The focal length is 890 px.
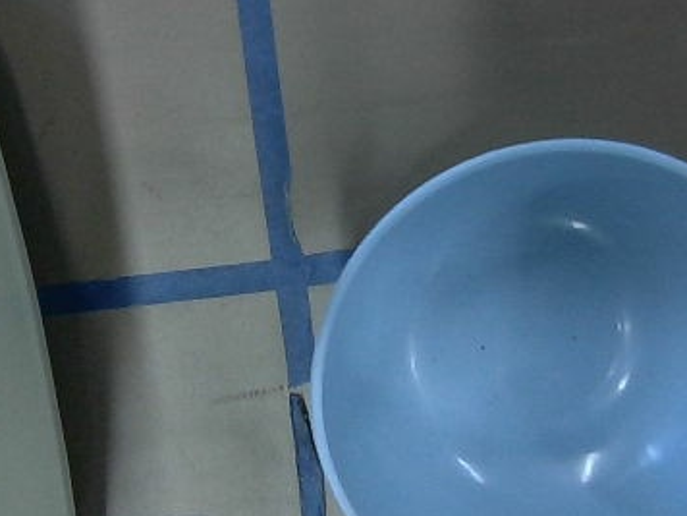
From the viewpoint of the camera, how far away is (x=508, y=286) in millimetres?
283

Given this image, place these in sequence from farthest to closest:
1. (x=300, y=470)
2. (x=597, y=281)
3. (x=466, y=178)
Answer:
(x=300, y=470)
(x=597, y=281)
(x=466, y=178)

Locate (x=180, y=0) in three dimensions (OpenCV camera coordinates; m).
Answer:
(-0.050, -0.079, 0.275)

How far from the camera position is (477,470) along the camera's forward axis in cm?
28.8

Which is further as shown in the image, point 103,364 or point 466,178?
point 103,364

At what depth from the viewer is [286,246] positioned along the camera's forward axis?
290 mm

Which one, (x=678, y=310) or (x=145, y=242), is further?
(x=145, y=242)

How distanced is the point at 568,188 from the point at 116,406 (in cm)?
16.4

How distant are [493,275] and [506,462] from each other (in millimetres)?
62

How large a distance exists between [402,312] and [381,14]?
0.299 ft

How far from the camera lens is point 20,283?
26.8 cm

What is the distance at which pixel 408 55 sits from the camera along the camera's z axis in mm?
276

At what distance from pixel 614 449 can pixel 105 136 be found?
191 millimetres

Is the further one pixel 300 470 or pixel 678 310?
pixel 300 470

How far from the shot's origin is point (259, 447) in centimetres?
30.5

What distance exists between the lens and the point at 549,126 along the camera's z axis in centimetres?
27.9

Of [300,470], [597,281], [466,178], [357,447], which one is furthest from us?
[300,470]

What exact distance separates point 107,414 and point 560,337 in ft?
0.500

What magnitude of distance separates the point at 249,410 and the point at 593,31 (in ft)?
0.541

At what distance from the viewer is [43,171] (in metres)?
0.288

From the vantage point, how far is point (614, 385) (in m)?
0.288

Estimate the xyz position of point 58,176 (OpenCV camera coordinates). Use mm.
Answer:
(-90, -26, 288)

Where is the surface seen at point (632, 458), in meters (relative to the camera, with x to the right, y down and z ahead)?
(0.092, 0.064, 0.283)
